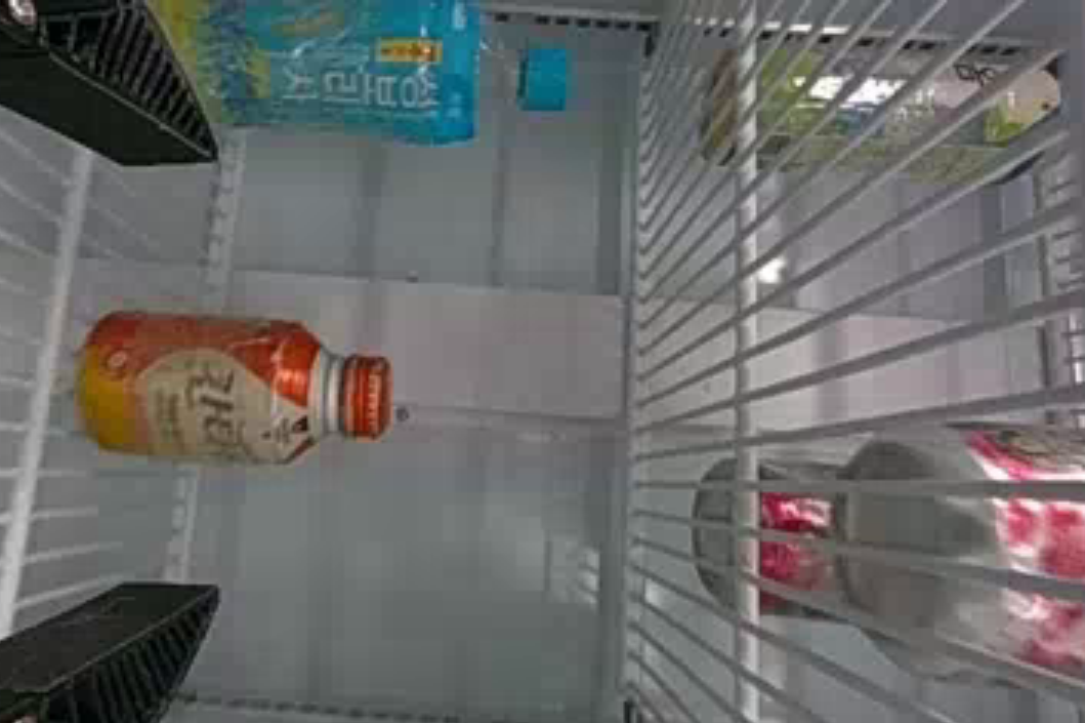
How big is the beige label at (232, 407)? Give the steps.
Real size ≈ 6.7 cm
Edge pixels: (142, 407), (302, 407)
Size in pixels = 302 - 142 = 160 px
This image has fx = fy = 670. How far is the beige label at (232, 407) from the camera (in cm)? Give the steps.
Distance from the camera = focal length × real size / size in pixels = 670 × 6.7 / 160 = 28.1 cm
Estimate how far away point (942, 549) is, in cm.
16.0
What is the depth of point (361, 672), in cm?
42.9
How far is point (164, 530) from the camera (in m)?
0.415
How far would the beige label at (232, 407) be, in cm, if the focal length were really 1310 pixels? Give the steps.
Distance from the camera = focal length × real size / size in pixels = 1310 × 6.7 / 160 = 54.9 cm
